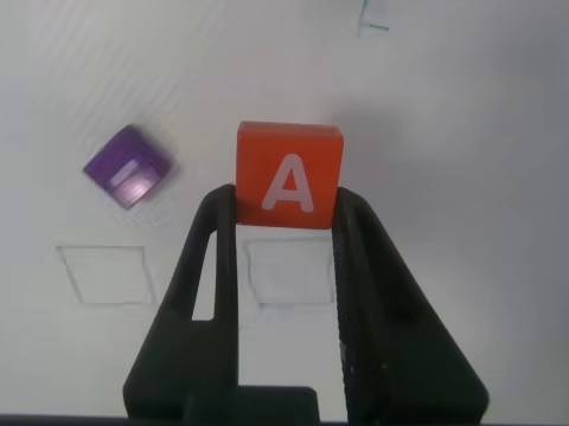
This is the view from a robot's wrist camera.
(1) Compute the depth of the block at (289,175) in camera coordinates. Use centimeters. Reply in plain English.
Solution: The estimated depth of the block at (289,175) from the camera is 11.5 centimeters.
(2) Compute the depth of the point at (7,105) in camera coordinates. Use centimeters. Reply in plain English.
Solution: The estimated depth of the point at (7,105) from the camera is 18.1 centimeters.
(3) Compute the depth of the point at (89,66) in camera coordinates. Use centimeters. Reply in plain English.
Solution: The estimated depth of the point at (89,66) from the camera is 17.4 centimeters.
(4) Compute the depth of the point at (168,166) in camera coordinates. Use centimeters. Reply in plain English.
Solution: The estimated depth of the point at (168,166) from the camera is 19.5 centimeters.
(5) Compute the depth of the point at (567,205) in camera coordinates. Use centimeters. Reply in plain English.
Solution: The estimated depth of the point at (567,205) from the camera is 21.3 centimeters.
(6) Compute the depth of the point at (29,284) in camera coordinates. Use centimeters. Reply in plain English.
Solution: The estimated depth of the point at (29,284) from the camera is 23.0 centimeters.
